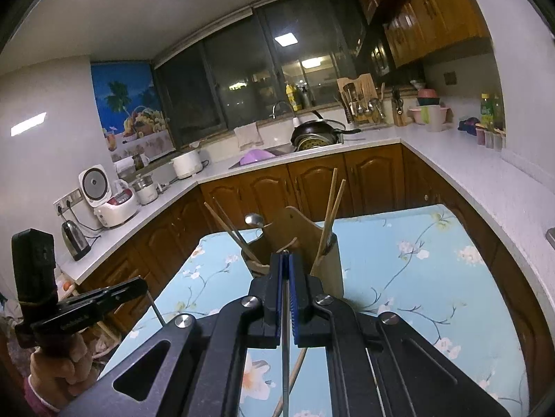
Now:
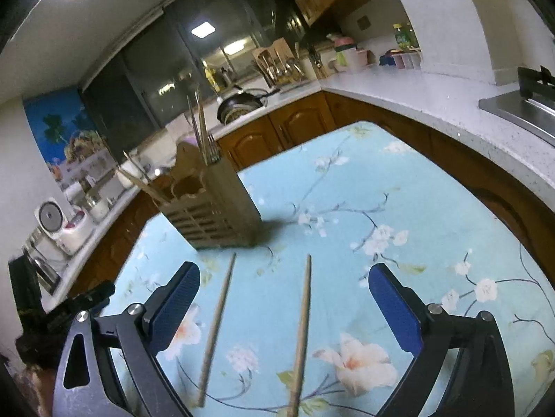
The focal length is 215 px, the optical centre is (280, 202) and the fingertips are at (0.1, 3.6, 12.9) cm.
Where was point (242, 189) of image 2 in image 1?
[340, 271]
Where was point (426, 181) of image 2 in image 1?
[486, 303]
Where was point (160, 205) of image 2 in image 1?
[248, 259]
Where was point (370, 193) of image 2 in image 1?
[442, 303]
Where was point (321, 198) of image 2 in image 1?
[401, 293]
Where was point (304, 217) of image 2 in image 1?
[383, 309]
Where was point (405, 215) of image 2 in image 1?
[462, 332]
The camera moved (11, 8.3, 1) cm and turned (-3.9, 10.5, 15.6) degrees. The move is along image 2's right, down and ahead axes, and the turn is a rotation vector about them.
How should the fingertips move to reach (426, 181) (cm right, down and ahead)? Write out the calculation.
In image 1: (486, 303)
Lens distortion: too large to triangulate
Depth: about 24.2 cm
Right of the camera: about 19.8 cm
Down from the camera: about -2.8 cm
Offset = (right, down, depth) - fingertips = (19.8, -2.8, 24.2) - (0.1, 3.6, 12.9) = (19.7, -6.4, 11.3) cm
Between the fingers? no
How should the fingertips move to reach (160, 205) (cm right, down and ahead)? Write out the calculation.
In image 1: (248, 259)
Lens distortion: too large to triangulate
Depth: about 30.9 cm
Right of the camera: about -19.5 cm
Down from the camera: about 0.5 cm
Offset = (right, down, depth) - fingertips = (-19.5, 0.5, 30.9) - (0.1, 3.6, 12.9) = (-19.6, -3.1, 18.0) cm
Between the fingers? no
